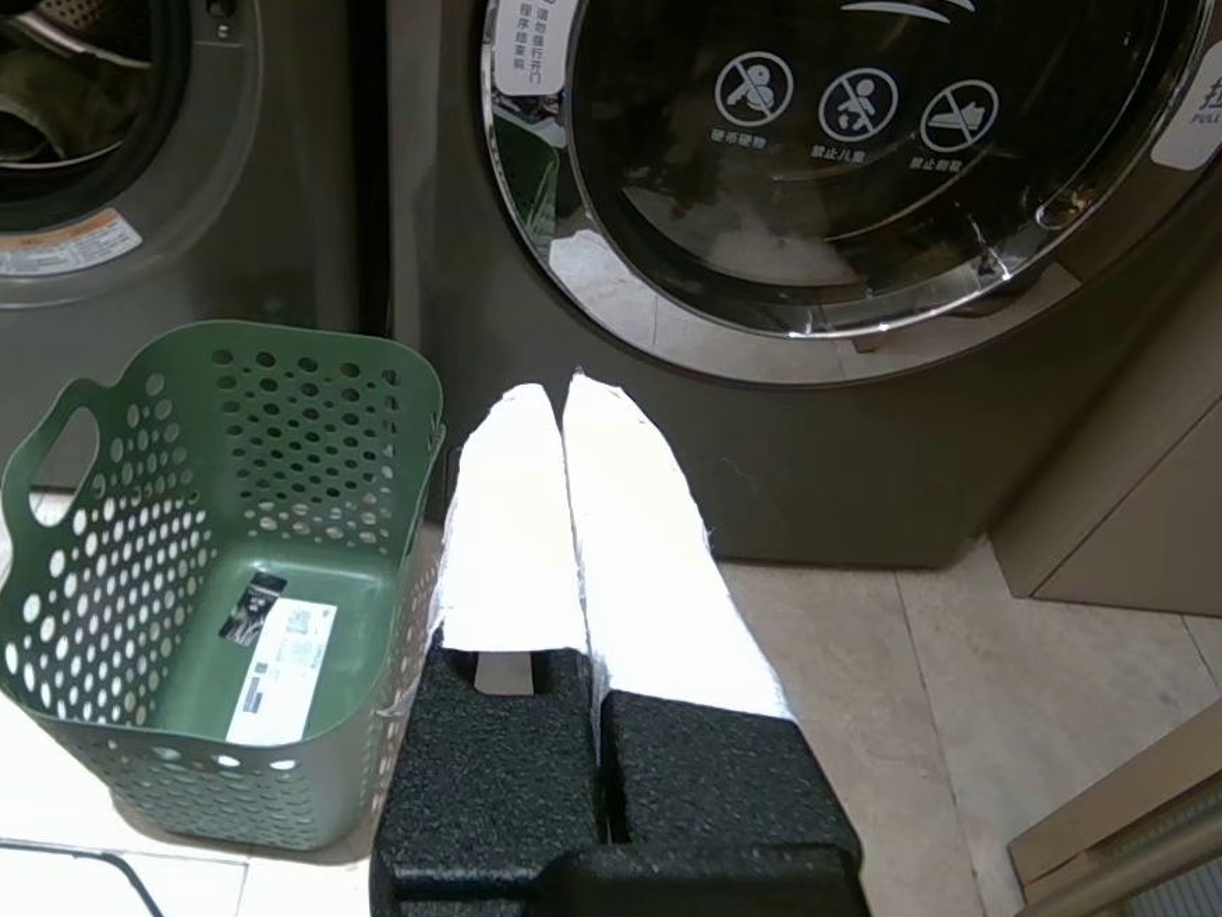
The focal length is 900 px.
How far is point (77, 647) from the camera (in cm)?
71.0
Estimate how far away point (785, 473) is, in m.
0.930
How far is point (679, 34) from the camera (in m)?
0.614
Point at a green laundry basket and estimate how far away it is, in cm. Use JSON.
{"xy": [248, 498], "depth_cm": 97.3}
